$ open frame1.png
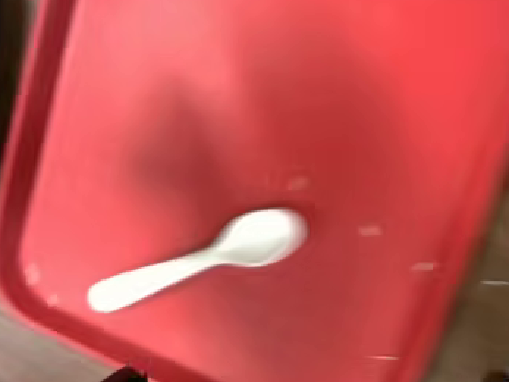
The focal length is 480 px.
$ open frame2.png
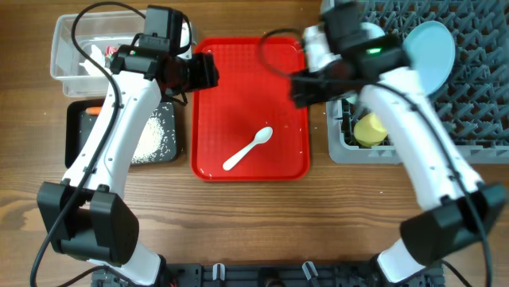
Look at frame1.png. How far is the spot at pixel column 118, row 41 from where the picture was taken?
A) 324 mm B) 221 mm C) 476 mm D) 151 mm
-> A)
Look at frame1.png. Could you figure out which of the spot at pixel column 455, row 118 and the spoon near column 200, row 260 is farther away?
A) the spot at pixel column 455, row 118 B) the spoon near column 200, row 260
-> B)
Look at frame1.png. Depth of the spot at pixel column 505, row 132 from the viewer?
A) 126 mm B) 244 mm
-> B)
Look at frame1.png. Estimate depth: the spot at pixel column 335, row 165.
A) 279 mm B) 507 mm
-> A)
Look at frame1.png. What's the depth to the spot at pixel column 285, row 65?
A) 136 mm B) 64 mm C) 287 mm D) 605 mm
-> C)
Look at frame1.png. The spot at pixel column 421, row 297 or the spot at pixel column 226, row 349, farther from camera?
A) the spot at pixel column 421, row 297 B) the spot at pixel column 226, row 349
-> B)
